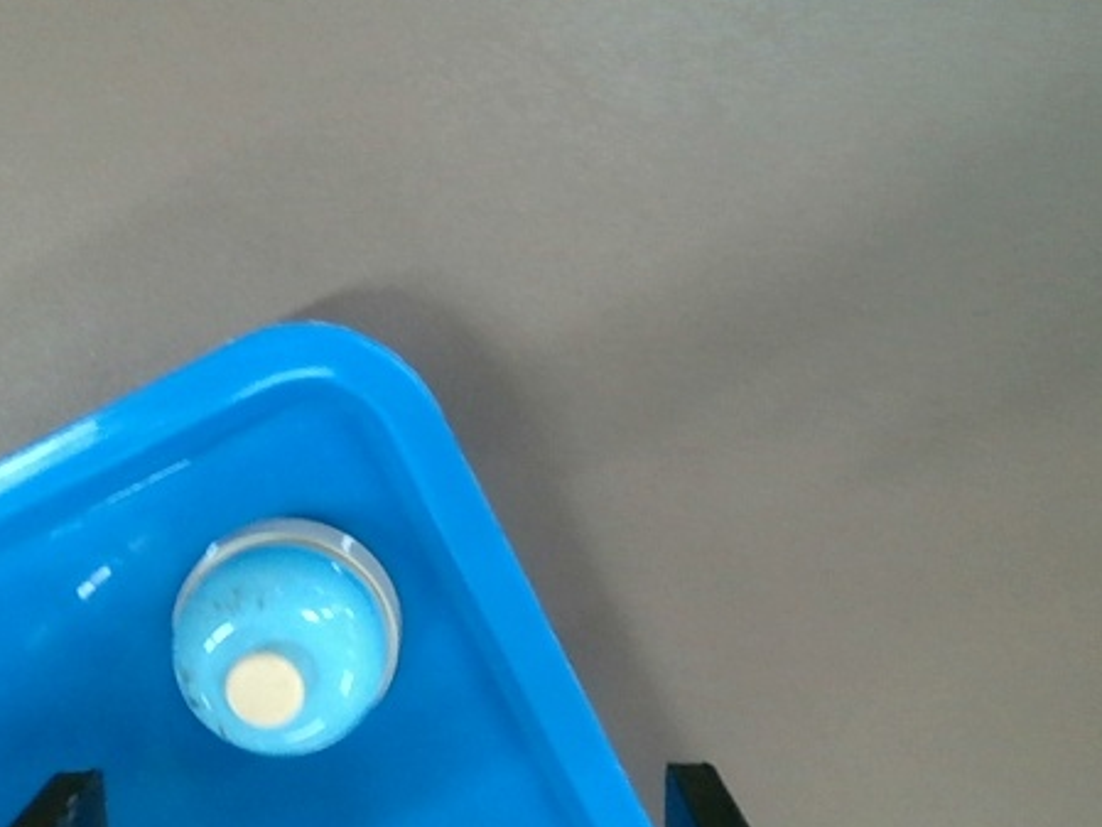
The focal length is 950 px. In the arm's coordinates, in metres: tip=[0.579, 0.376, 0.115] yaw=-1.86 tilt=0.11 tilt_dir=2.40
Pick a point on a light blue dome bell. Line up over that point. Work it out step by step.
Light blue dome bell: at (285, 607)
Going straight down, the gripper lands at: (425, 558)
Error right in the image ≈ -0.034 m
Error up in the image ≈ -0.002 m
Image right, in the arm's axes = (cos(yaw), sin(yaw)) = (cos(-1.86), sin(-1.86)) = (-0.285, -0.958)
Image up, in the arm's axes = (-sin(yaw), cos(yaw)) = (0.958, -0.285)
Move = error right × image right + error up × image up = -0.034 × (-0.285, -0.958) + (-0.002) × (0.958, -0.285) = (0.008, 0.033) m
New position = tip + move = (0.579, 0.376) + (0.008, 0.033) = (0.587, 0.409) m
Length of the move = √(0.008² + 0.033²) = 0.034 m
Lined up already (within 0.02 m)? 0.034 ≥ 0.02, so no
